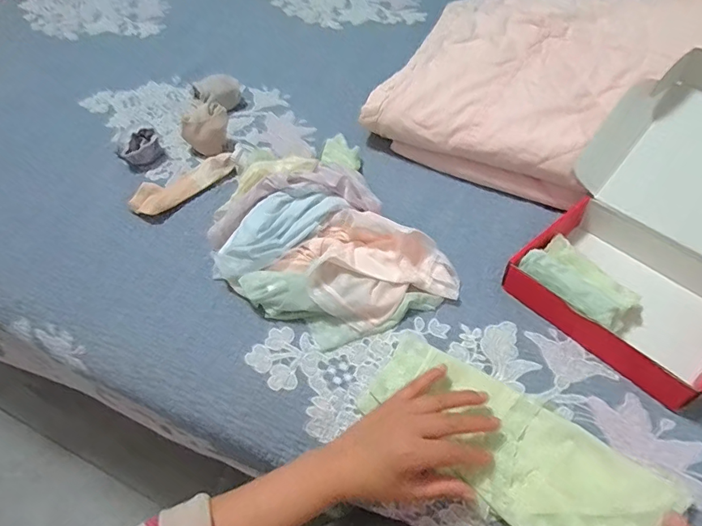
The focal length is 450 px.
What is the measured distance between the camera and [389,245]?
0.52 m

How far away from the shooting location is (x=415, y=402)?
40.0 centimetres

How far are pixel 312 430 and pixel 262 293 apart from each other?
0.15m

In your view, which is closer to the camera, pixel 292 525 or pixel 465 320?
pixel 292 525

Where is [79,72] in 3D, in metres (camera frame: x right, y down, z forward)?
(-0.406, -0.285, 0.658)

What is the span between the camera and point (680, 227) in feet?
1.66

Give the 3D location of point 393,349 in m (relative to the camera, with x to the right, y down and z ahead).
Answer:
(0.045, 0.092, 0.474)

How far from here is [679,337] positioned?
47.7cm

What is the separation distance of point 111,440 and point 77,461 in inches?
2.73

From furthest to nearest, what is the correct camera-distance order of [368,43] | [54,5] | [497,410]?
[368,43]
[54,5]
[497,410]

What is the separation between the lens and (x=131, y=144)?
0.58 meters

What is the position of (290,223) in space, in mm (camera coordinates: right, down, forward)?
(-70, -45, 505)

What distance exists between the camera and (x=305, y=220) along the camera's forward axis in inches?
20.06

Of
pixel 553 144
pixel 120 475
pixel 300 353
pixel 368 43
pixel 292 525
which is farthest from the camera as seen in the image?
pixel 120 475

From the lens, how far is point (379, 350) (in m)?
0.47

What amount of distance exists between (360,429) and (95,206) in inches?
17.23

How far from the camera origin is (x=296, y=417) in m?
0.45

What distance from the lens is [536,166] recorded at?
0.56 m

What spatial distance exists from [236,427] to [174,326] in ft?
0.42

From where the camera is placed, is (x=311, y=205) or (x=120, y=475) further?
(x=120, y=475)

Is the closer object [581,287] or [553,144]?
[581,287]

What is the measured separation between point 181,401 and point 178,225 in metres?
0.22

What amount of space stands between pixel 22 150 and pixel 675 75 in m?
0.78
